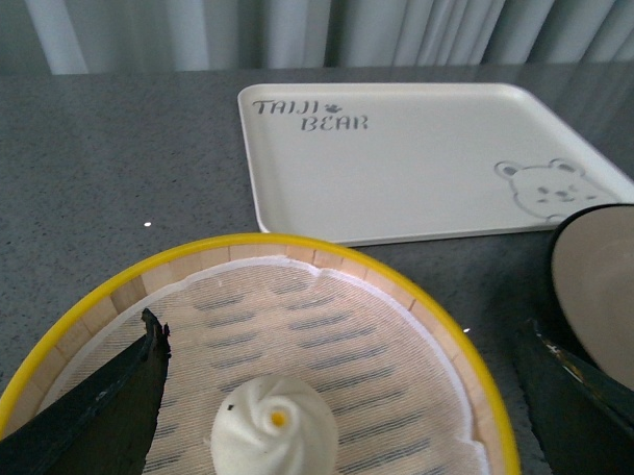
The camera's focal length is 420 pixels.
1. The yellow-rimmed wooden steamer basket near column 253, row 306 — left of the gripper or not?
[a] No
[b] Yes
[b] Yes
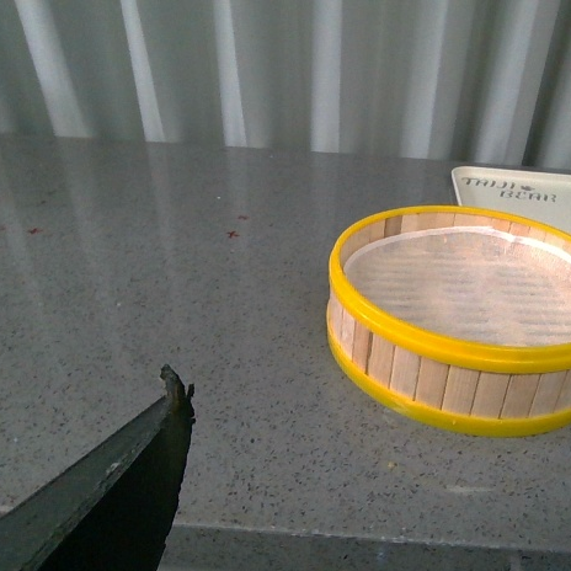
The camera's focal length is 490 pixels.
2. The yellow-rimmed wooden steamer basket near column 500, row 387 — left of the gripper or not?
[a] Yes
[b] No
[b] No
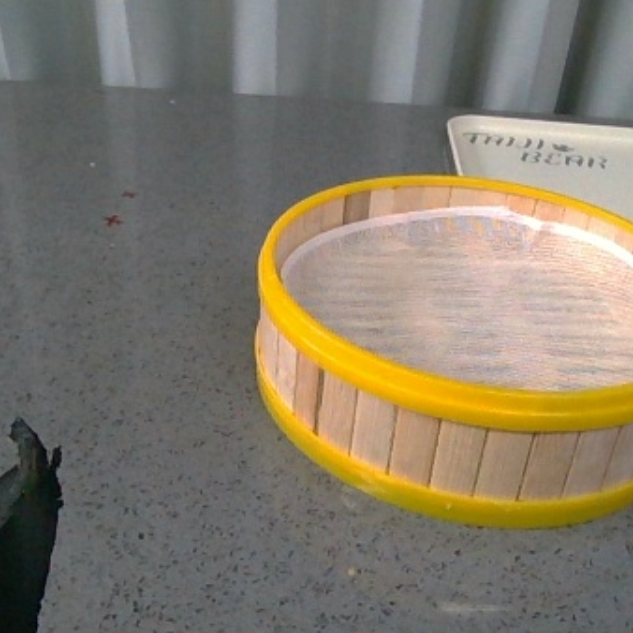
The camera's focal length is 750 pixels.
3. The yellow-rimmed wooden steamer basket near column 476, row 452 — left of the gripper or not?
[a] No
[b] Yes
[a] No
